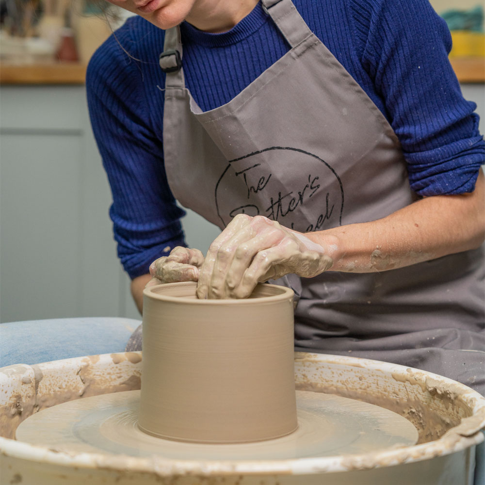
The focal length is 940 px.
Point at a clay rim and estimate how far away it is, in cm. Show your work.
Pixel: (185, 300)
Endpoints: (143, 293), (293, 296)
Span in pixels = √((293 - 143)² + (296 - 293)²) = 150 px
Physical span ≈ 11.7 cm
Distance = focal length · physical span / span in pixels = 940 · 11.7 / 150 = 73.3 cm
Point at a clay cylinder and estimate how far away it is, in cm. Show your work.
Pixel: (218, 365)
Endpoints: (144, 343), (294, 388)
Span in pixels = √((294 - 144)² + (388 - 343)²) = 157 px
Physical span ≈ 12.1 cm
Distance = focal length · physical span / span in pixels = 940 · 12.1 / 157 = 72.4 cm
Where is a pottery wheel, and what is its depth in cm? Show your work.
Pixel: (129, 440)
Endpoints: (18, 428), (417, 434)
Span in pixels = √((417 - 18)² + (434 - 428)²) = 399 px
Physical span ≈ 32.4 cm
Distance = focal length · physical span / span in pixels = 940 · 32.4 / 399 = 76.3 cm
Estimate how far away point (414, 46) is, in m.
0.90
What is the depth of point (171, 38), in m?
0.98
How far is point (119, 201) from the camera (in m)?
1.10
